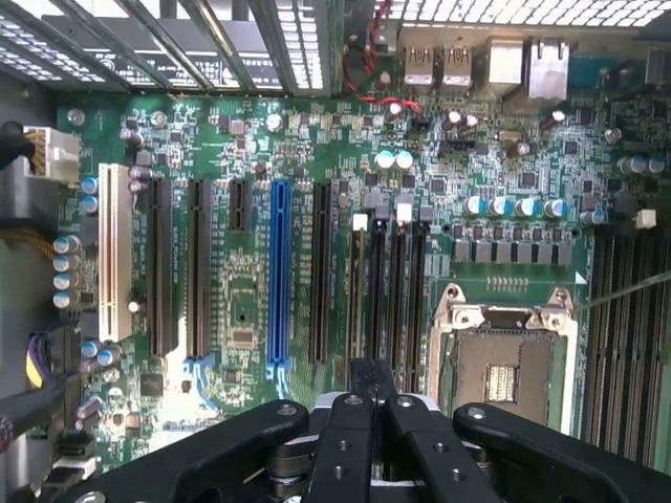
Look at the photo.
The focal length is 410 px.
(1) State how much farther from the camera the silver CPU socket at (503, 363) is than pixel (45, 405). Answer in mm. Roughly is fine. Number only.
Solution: 55
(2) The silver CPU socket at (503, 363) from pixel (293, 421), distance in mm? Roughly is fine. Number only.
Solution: 147
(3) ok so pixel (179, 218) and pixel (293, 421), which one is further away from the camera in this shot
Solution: pixel (179, 218)
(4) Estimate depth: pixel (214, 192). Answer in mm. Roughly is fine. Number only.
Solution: 207
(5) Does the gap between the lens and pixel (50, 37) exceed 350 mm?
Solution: no
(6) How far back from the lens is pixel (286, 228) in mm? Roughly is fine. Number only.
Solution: 203
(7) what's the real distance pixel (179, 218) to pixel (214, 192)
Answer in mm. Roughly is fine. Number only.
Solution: 22
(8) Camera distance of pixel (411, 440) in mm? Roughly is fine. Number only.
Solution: 93
